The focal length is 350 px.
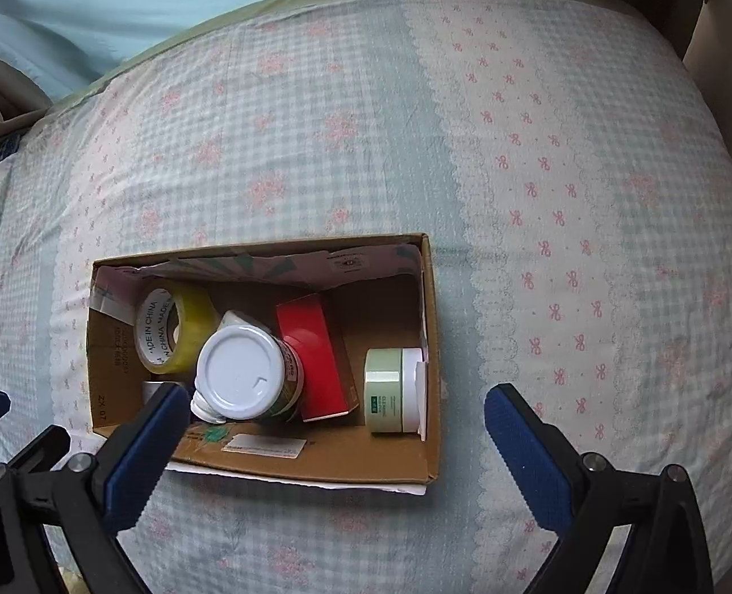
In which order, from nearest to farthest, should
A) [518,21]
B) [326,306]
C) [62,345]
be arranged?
[326,306] < [518,21] < [62,345]

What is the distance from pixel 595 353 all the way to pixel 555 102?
28.4 centimetres

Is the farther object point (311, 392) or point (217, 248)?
point (311, 392)

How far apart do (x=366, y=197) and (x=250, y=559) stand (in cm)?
41.3

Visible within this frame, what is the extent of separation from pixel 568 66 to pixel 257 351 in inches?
19.33

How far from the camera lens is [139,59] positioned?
44.5 cm

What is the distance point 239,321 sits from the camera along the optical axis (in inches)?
11.51

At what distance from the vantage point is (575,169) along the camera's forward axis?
30.7 centimetres

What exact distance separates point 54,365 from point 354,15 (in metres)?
0.702

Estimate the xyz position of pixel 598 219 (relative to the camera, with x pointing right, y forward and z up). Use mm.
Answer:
(244, 298, 77)

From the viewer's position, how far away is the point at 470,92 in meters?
0.337

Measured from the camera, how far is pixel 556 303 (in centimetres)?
29.6

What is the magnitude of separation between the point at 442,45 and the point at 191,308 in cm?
42.9

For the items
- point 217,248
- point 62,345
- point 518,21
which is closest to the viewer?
point 217,248

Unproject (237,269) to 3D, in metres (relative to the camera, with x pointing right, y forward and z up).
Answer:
(-0.111, 0.287, 0.024)

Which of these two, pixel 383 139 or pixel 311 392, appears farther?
pixel 383 139

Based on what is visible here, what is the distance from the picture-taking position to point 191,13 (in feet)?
1.807

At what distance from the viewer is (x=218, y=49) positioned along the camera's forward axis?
40.6 cm

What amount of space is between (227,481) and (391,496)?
17.2 cm

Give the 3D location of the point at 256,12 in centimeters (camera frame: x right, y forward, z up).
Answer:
(-17.0, 41.4, 47.5)

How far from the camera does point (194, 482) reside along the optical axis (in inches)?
12.41

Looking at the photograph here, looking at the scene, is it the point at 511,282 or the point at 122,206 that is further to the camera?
the point at 122,206

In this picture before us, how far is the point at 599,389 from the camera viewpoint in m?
0.277
